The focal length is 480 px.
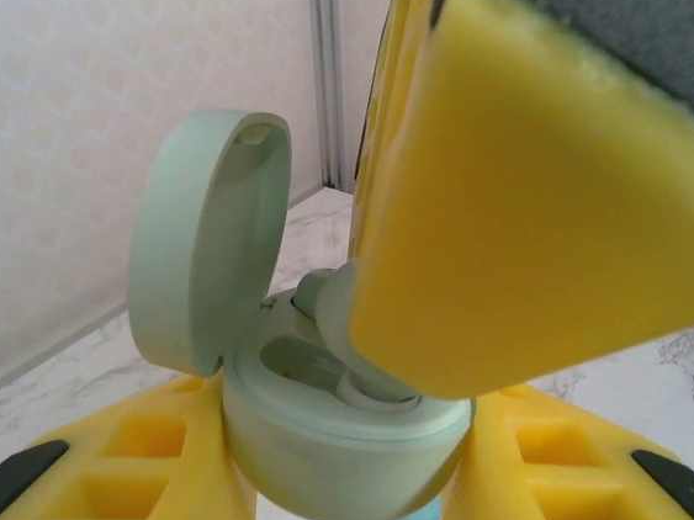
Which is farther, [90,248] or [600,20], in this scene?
[90,248]

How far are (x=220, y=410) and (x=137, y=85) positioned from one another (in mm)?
590

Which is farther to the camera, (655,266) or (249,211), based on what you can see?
(249,211)

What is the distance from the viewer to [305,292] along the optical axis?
8.9 cm

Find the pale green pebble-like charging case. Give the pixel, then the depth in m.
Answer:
(334, 457), 0.058 m

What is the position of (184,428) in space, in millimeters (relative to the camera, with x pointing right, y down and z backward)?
(-22, 23, -66)

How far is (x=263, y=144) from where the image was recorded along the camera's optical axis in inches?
3.65

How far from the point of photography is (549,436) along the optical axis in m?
0.068

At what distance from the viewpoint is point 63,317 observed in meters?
0.585

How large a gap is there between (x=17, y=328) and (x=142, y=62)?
1.113 ft

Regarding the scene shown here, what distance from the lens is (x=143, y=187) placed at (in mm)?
614

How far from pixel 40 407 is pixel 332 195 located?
1.769ft

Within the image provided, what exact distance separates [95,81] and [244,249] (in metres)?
0.531

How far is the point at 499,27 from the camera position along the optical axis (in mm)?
30

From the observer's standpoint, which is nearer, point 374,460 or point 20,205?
point 374,460

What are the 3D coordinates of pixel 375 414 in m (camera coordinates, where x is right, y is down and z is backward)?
(0.004, 0.019, -0.061)

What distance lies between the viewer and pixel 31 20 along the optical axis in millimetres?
449

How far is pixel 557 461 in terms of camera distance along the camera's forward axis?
0.223 ft
